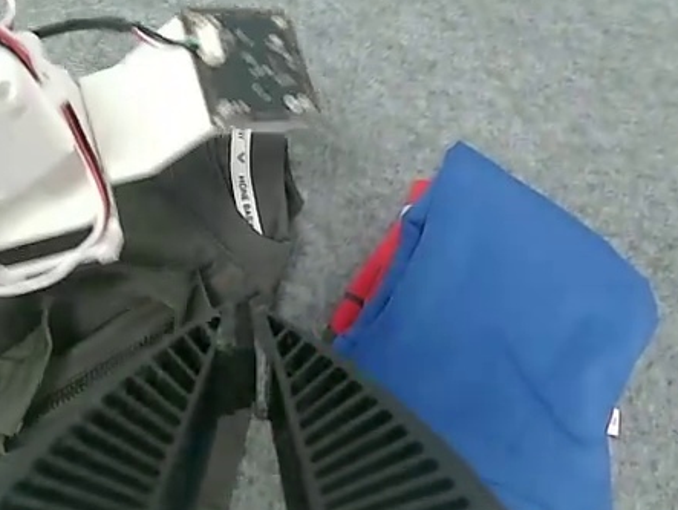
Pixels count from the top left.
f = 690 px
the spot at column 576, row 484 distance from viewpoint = 12.8 inches
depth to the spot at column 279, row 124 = 8.0 inches
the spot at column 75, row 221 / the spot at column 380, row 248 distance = 8.2 inches
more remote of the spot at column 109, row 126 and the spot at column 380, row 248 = the spot at column 380, row 248
